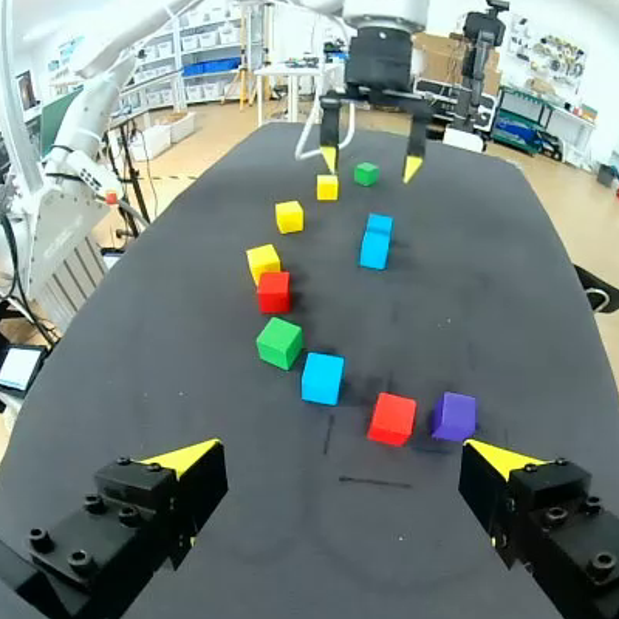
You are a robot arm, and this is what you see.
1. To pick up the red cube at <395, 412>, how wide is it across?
3.2 centimeters
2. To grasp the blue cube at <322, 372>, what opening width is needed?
2.9 centimeters
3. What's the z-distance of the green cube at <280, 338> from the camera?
27.5 centimeters
